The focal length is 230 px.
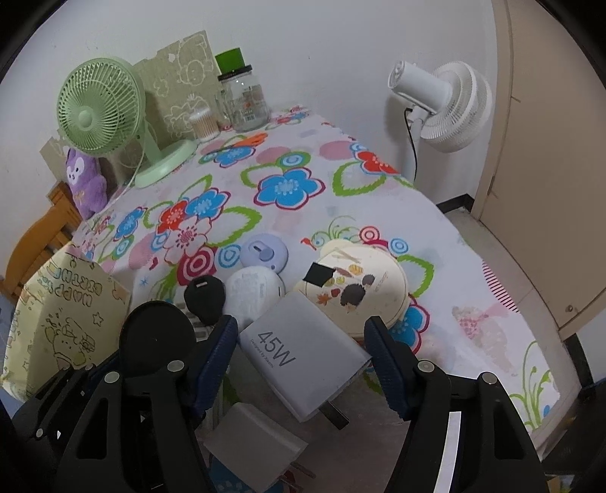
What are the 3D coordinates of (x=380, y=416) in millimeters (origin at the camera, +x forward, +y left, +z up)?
(109, -47, -92)

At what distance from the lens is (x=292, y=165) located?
29.0 centimetres

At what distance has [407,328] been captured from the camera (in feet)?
0.453

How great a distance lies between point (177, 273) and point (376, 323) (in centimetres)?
19.8

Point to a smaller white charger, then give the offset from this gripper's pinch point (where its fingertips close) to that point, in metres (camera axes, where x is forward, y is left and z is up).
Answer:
(257, 451), offset (-0.039, 0.024, -0.064)

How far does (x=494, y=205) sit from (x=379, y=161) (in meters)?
1.080

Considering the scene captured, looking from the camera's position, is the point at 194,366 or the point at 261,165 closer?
the point at 194,366

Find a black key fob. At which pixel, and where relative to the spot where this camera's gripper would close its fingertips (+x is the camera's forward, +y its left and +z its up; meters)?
[204,296], offset (0.026, 0.070, 0.011)

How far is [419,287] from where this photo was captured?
15.3 cm

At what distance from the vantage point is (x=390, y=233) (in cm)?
18.8

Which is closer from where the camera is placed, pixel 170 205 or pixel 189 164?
pixel 170 205

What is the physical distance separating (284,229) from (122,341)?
16.6cm

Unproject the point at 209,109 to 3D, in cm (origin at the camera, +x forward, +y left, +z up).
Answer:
(42.0, 20.8, 34.2)

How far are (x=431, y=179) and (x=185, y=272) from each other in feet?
3.425

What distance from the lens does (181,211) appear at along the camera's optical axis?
288 millimetres

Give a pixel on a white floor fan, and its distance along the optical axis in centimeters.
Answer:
(443, 106), 41.1 centimeters

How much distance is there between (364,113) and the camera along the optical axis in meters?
0.589

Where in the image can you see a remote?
[197, 325]

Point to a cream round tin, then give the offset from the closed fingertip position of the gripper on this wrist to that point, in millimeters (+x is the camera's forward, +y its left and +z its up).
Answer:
(363, 284), offset (27, -42, 19)

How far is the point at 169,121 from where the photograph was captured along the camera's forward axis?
1.489ft

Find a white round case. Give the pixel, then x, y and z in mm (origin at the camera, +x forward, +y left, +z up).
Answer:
(255, 290), at (158, 31, -21)

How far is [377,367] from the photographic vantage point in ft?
0.297
